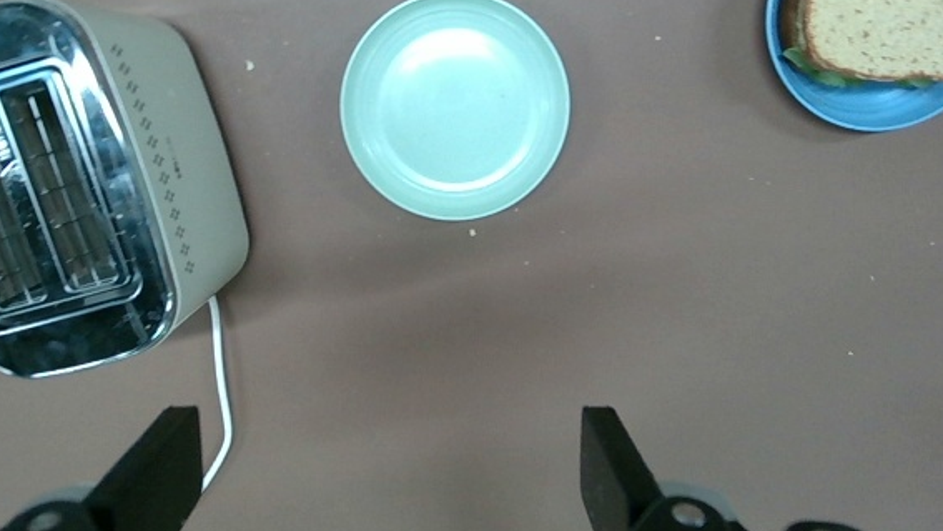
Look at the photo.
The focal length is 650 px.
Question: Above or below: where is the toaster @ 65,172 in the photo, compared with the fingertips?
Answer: above

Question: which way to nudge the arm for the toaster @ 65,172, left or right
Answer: left

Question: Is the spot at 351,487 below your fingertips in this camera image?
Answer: yes

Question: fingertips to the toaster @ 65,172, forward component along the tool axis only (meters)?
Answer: 0.270

